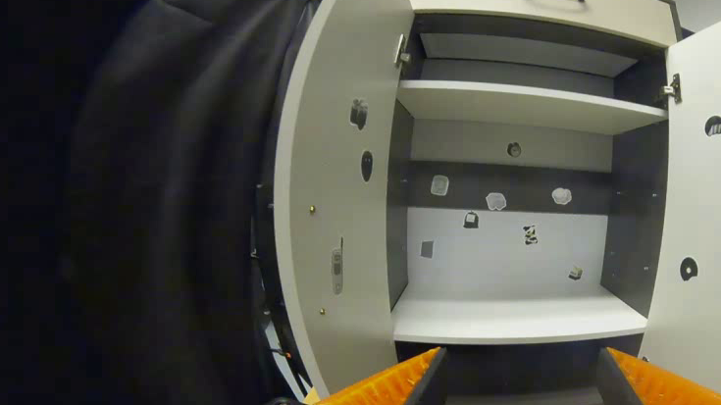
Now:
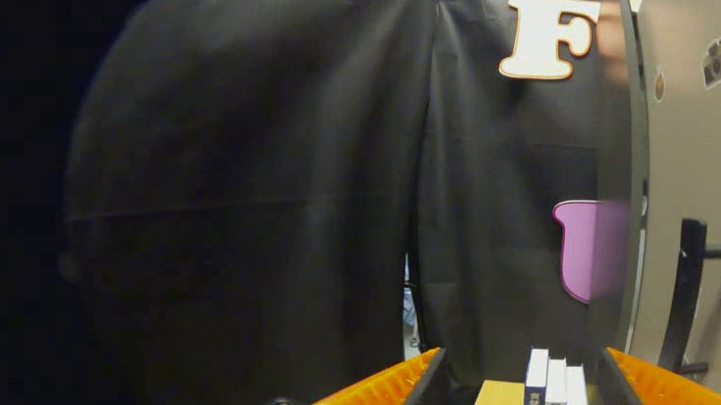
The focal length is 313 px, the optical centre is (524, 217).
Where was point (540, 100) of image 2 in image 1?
hidden
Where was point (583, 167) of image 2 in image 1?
hidden
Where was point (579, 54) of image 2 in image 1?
hidden
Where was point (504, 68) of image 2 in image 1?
hidden
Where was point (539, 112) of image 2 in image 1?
hidden
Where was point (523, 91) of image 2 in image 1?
hidden
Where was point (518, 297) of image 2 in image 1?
hidden
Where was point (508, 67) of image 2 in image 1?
hidden
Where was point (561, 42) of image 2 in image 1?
hidden
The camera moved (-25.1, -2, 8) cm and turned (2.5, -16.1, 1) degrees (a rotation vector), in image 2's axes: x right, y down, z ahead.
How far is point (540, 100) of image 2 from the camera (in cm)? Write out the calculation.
In image 1: hidden, so can't triangulate
Estimated depth ≈ 69.2 cm
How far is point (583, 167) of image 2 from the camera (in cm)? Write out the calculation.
In image 1: hidden, so can't triangulate
Estimated depth ≈ 71.2 cm
